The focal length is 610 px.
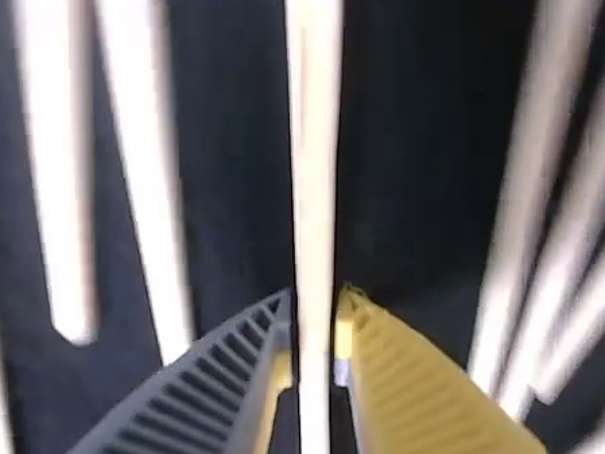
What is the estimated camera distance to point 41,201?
13.5 centimetres

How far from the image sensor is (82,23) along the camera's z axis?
11.4cm

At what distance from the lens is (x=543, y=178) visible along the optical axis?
0.12m

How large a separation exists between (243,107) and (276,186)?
0.02 meters

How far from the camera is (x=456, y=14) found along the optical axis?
10.8 cm

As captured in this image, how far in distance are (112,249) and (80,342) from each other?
0.03 meters

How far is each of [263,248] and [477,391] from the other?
58mm

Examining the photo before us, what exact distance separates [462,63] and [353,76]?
0.068ft

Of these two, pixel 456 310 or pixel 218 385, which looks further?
pixel 456 310

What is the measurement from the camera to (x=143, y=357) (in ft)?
0.51

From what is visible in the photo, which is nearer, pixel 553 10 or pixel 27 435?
pixel 553 10

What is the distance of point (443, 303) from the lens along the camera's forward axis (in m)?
0.14

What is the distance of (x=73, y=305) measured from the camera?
14.8 centimetres

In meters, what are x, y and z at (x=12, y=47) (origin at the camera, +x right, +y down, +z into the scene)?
(-0.053, -0.033, 0.118)

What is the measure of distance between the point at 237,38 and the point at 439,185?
0.05 metres

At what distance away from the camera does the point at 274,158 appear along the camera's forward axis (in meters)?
0.12

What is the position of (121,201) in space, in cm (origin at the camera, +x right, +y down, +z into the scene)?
(-3.8, -0.5, 13.3)

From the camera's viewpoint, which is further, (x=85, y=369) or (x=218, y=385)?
(x=85, y=369)

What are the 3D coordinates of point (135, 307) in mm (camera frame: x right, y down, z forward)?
(-39, 19, 148)

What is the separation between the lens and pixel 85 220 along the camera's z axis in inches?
5.36
